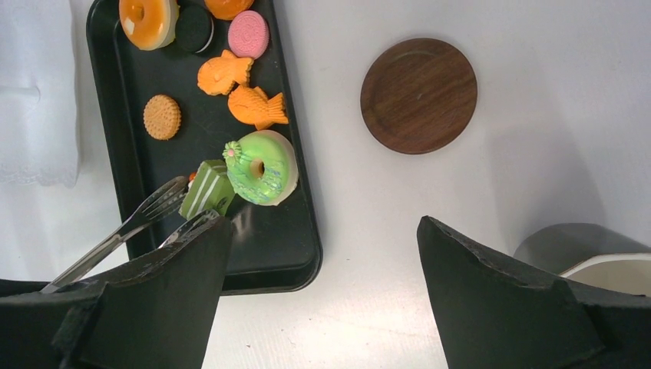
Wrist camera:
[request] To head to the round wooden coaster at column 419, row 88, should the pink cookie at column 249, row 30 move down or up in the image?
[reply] Down.
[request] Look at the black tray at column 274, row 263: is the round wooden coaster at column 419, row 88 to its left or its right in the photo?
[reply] Right.
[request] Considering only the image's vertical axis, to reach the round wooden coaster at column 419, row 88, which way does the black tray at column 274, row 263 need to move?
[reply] Up.
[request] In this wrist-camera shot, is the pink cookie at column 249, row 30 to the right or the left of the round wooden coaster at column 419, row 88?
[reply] Left.
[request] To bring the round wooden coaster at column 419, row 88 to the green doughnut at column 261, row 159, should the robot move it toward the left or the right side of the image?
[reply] Left.
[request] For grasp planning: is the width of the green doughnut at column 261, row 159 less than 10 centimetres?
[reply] Yes.
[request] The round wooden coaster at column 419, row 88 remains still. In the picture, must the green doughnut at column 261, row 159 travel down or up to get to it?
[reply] Up.
